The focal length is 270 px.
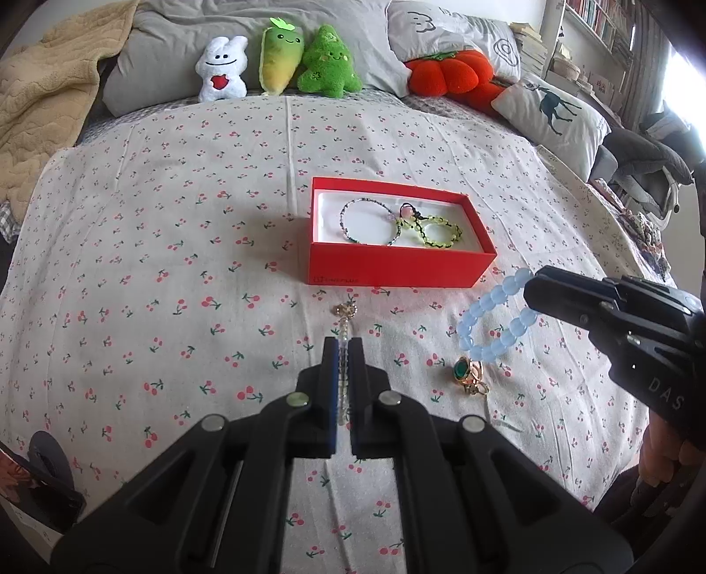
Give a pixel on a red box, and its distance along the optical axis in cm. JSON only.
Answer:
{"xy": [399, 267], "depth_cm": 23.7}

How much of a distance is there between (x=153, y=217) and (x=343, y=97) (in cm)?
52.8

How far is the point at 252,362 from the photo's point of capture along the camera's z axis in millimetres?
191

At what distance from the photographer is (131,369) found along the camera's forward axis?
165mm

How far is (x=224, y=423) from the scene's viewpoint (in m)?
0.063

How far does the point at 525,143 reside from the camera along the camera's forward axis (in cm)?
50.5

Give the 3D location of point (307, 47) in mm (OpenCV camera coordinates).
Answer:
(-82, -563, 479)

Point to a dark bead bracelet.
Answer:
(368, 220)

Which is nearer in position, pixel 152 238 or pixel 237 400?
pixel 237 400

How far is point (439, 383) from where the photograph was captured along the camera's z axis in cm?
20.4

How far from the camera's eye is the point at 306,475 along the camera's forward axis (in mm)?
145

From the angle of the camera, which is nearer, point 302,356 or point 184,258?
point 302,356

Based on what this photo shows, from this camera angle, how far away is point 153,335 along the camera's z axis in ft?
0.609

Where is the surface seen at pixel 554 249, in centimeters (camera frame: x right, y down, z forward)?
(35.1, -4.7, 34.4)

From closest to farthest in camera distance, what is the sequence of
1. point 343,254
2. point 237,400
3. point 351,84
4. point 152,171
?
point 237,400 < point 343,254 < point 152,171 < point 351,84

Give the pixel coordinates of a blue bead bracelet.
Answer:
(496, 319)

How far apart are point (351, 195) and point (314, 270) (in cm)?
9.2

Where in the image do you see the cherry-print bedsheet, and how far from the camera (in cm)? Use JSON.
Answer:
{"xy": [176, 264], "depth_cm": 23.2}

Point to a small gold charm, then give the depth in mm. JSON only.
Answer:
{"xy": [347, 310], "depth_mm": 237}

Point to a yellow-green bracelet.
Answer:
(436, 232)

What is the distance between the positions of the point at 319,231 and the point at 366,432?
0.625 ft

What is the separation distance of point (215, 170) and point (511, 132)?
2.716ft

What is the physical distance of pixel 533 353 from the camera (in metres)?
0.229
